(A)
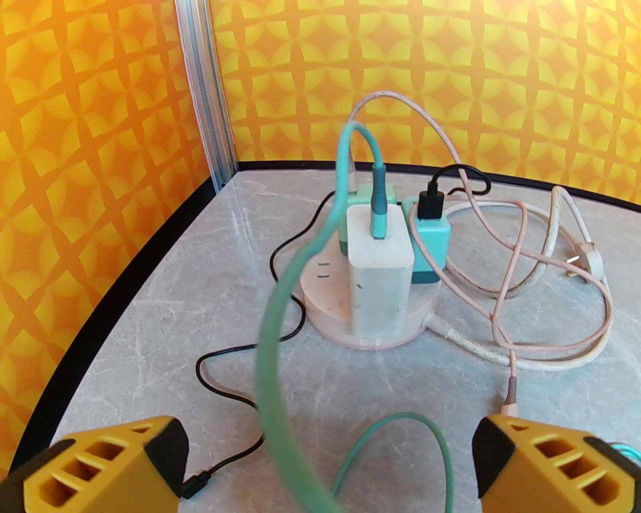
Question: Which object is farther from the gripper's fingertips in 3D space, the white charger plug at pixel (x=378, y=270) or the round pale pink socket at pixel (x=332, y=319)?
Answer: round pale pink socket

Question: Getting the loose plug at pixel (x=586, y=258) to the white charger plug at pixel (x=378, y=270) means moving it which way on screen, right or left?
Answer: left

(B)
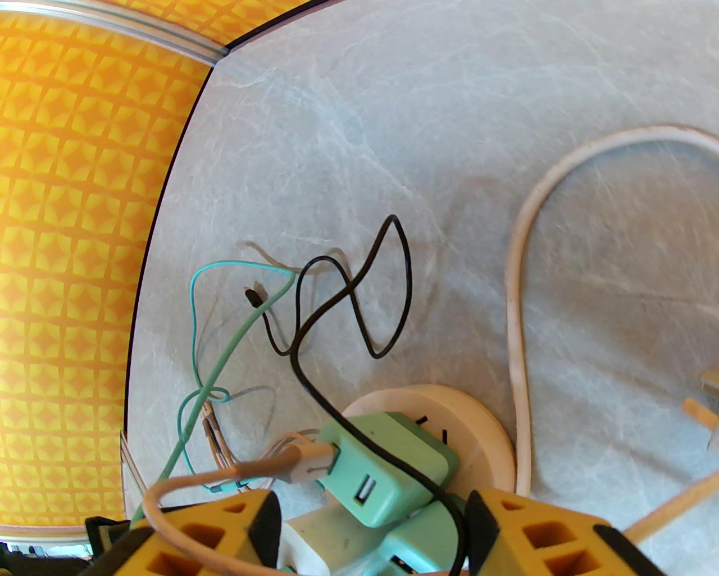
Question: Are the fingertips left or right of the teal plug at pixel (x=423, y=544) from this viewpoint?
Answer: left

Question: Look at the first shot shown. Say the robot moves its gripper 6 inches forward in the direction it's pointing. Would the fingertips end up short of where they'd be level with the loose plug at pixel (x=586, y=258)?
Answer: no

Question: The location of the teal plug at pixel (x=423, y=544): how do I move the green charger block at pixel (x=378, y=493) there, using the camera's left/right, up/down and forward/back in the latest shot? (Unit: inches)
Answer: 0.6 right, 0.7 down and 0.3 back

